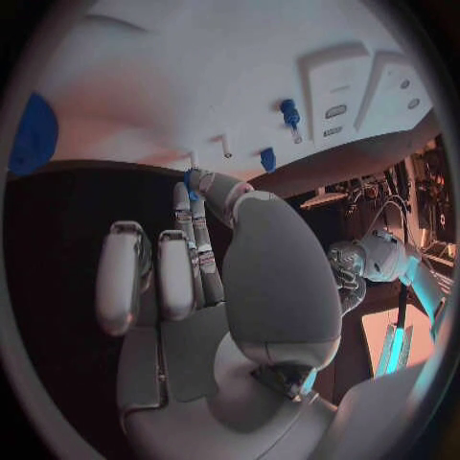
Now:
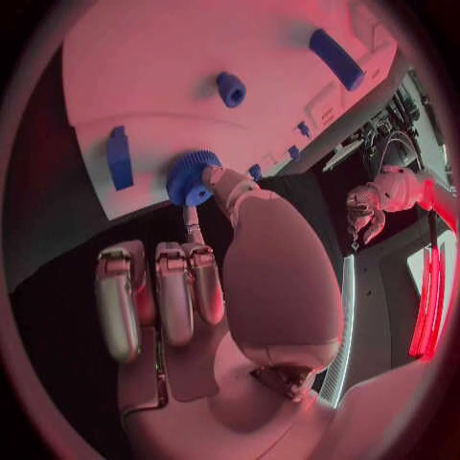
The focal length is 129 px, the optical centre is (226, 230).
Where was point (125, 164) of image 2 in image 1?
moved
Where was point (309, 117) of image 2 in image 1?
[305, 100]
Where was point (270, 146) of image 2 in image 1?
[221, 121]
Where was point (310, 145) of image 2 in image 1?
[294, 164]
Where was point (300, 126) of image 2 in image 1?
[285, 105]
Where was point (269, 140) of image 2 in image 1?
[216, 103]
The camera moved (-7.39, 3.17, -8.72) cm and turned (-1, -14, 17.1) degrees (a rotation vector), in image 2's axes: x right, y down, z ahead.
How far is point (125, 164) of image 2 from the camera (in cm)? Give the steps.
In image 1: it moved, so can't triangulate
Estimated depth ≈ 5.3 cm
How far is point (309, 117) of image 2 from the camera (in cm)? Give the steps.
In image 1: (305, 100)
Lens distortion: too large to triangulate
Estimated depth ≈ 14.8 cm
